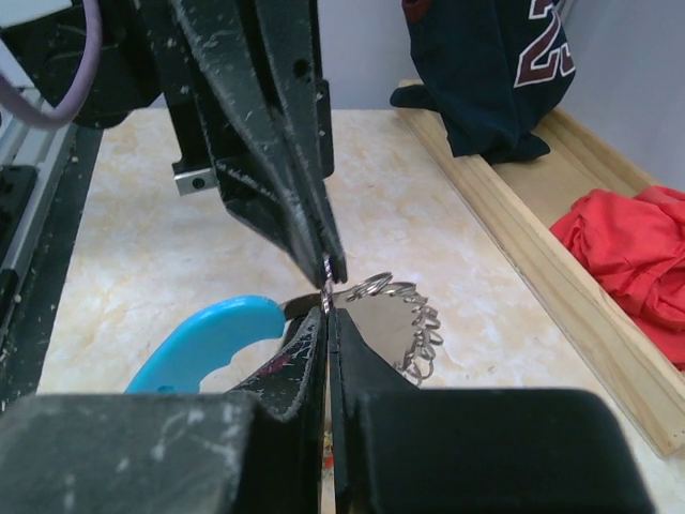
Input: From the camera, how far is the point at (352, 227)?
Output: 45.8 cm from the camera.
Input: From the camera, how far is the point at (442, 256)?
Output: 44.3 cm from the camera.
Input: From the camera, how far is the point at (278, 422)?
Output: 4.0 cm from the camera.
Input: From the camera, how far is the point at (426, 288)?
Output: 40.6 cm from the camera.
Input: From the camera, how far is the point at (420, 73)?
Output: 46.9 cm from the camera.
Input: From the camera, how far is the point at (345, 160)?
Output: 55.9 cm from the camera.
